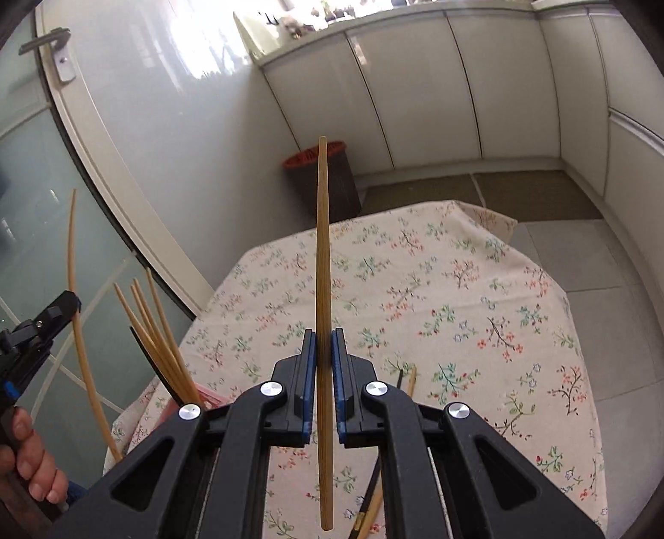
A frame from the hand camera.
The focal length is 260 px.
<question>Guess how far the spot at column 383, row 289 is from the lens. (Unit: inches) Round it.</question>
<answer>~14 in</answer>
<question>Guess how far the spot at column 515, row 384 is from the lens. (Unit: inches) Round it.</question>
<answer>~8 in</answer>
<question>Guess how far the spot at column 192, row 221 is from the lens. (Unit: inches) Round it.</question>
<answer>~25 in</answer>
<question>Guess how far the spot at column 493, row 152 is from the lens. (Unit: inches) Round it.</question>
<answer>~35 in</answer>
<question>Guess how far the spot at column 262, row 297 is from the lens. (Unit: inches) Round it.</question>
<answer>~18 in</answer>
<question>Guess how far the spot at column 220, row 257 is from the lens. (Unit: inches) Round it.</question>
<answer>~28 in</answer>
